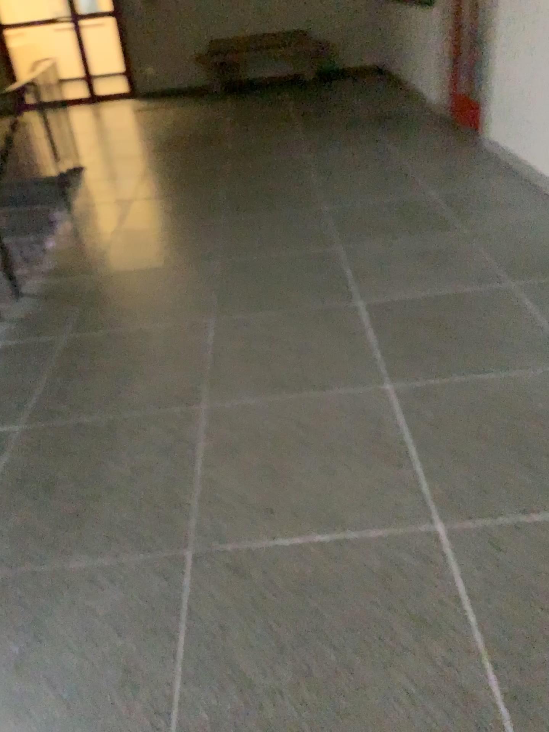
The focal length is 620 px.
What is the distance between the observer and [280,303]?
2.93 m

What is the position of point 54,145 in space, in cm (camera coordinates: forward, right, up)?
(434, -154, 150)

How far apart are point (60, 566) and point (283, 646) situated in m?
0.68

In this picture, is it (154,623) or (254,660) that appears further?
(154,623)

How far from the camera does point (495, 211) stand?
11.9 ft

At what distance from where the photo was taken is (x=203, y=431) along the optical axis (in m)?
2.15

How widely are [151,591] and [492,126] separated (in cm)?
437

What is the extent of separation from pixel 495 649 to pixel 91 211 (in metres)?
3.82

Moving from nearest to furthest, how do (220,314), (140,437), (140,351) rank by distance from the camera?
(140,437)
(140,351)
(220,314)

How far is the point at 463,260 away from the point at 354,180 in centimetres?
155

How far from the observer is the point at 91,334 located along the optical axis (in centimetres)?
285

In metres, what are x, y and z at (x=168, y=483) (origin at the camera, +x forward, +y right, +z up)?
(1.95, -0.33, -0.40)

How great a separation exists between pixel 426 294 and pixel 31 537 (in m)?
1.93

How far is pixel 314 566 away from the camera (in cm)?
162

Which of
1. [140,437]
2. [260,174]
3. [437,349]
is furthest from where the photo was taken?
[260,174]

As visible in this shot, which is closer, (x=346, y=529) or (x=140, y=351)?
(x=346, y=529)

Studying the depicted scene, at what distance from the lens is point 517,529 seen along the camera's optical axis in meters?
1.65

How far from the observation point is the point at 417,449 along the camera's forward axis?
1.96 metres

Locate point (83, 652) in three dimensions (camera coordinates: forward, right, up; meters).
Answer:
(1.48, -0.46, -0.70)

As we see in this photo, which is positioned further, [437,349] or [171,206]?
[171,206]

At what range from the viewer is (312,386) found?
232 cm

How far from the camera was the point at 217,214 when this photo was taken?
4.09 meters

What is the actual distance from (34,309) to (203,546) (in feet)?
6.37
